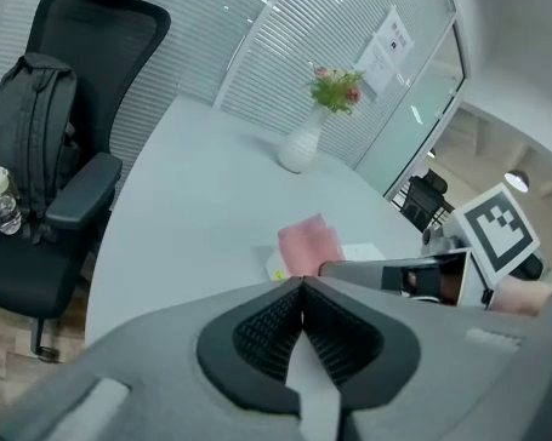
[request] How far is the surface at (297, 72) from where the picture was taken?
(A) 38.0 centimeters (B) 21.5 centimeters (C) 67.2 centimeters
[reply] (C) 67.2 centimeters
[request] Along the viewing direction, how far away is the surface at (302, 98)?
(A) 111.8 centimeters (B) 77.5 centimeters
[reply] (B) 77.5 centimeters
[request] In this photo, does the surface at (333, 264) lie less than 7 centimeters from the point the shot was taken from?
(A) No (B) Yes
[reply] (A) No
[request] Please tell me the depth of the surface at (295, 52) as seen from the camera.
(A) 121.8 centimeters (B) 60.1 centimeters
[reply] (B) 60.1 centimeters
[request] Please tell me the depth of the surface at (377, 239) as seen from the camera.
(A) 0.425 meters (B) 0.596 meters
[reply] (A) 0.425 meters
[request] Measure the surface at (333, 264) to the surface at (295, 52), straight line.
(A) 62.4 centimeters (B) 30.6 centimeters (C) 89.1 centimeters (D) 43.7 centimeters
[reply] (C) 89.1 centimeters
